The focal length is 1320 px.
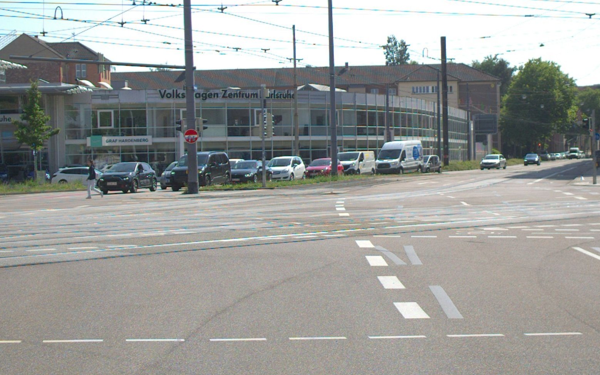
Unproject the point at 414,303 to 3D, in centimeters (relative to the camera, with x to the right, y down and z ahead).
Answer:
(124, 125, 1433)

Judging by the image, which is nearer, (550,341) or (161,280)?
(550,341)

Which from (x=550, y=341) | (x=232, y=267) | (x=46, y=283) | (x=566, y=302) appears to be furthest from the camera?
(x=232, y=267)

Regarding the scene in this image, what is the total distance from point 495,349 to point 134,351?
2981mm

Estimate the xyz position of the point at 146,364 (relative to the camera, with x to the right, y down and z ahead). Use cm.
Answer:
(-117, 135, 1008)

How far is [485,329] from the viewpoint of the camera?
481 inches

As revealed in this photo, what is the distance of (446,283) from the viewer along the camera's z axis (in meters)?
16.6

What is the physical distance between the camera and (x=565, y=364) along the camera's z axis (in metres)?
10.1

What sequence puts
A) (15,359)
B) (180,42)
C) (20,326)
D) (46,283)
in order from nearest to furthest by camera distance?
(15,359), (20,326), (46,283), (180,42)

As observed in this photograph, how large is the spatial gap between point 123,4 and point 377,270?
16.1 m

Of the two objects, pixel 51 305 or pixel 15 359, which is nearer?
pixel 15 359

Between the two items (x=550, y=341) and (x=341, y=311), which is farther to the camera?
(x=341, y=311)

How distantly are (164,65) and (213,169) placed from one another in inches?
323

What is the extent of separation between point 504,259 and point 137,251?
5.84m

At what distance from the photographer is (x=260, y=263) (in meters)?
19.0

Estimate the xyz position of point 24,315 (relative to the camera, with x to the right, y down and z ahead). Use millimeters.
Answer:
(-2756, 1266, 13158)

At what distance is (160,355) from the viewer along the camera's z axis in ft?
34.7

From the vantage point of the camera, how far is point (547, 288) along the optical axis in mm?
15810

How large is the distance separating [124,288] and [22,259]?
4218 millimetres

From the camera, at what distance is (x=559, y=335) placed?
38.6 feet

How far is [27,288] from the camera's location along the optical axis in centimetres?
1574

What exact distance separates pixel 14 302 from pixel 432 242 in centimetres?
996

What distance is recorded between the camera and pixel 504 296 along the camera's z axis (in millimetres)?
15015
